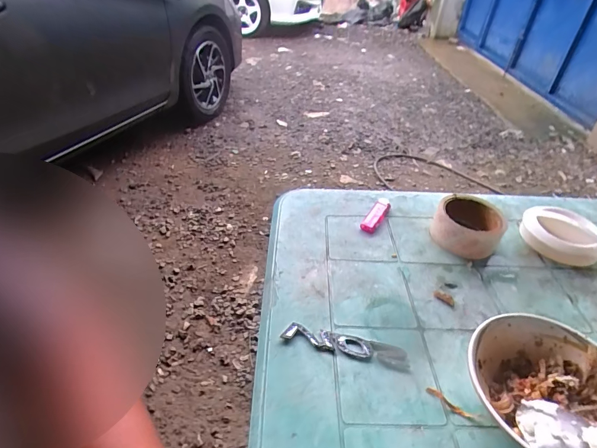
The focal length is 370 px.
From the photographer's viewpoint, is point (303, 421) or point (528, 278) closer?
point (303, 421)

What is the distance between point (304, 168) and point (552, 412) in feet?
5.76

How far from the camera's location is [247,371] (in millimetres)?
1101

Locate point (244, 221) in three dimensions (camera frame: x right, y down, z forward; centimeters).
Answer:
(-23.7, -1.2, 163.4)

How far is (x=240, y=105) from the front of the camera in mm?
2680

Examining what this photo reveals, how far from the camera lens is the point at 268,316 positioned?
0.43 metres

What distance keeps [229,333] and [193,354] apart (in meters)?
0.12

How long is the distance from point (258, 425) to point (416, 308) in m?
0.23

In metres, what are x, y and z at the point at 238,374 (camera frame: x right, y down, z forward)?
(-0.176, 0.445, 1.091)

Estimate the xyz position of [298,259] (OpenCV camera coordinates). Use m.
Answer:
(0.000, 0.047, 0.497)

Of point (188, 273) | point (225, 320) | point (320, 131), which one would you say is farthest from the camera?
point (320, 131)

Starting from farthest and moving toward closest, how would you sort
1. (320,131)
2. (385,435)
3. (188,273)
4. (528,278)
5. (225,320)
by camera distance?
(320,131) → (188,273) → (225,320) → (528,278) → (385,435)

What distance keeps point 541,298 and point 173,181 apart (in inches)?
65.06

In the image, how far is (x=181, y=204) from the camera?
1639 mm

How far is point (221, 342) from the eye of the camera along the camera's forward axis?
1166 mm

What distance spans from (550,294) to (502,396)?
20.1cm

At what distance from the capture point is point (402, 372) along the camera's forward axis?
38.1cm

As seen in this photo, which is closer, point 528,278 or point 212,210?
point 528,278

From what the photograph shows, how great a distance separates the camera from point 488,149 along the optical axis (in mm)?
2388

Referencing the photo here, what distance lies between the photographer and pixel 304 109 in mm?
2741

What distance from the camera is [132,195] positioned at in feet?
5.69

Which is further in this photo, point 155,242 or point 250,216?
point 250,216
